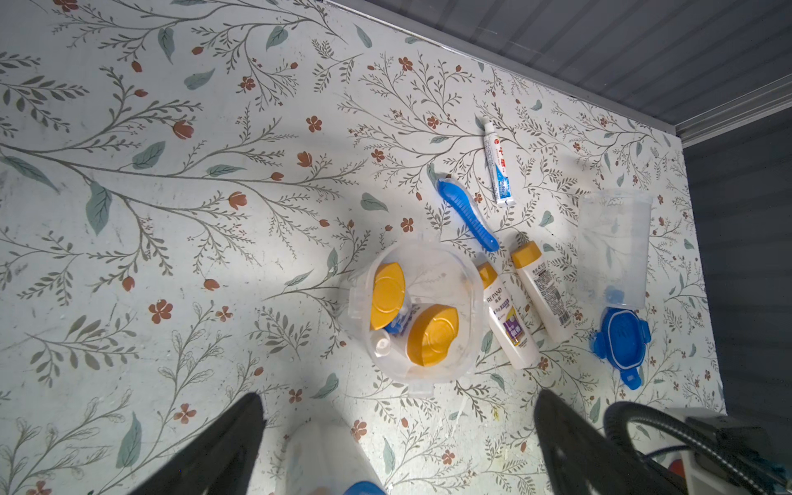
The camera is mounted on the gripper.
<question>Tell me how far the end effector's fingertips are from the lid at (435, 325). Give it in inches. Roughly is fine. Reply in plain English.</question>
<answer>Straight-line range from the fingertips to the lid at (435, 325): 3 inches.</answer>
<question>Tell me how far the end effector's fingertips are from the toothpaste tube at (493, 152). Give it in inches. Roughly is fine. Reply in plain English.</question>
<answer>Straight-line range from the fingertips to the toothpaste tube at (493, 152): 13 inches.</answer>
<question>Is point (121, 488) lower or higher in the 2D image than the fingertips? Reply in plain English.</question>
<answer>In the 2D image, point (121, 488) appears lower than the fingertips.</answer>
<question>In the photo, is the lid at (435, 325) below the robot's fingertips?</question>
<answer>No.</answer>
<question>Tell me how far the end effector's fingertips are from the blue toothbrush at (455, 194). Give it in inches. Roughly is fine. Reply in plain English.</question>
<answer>Straight-line range from the fingertips to the blue toothbrush at (455, 194): 10 inches.</answer>
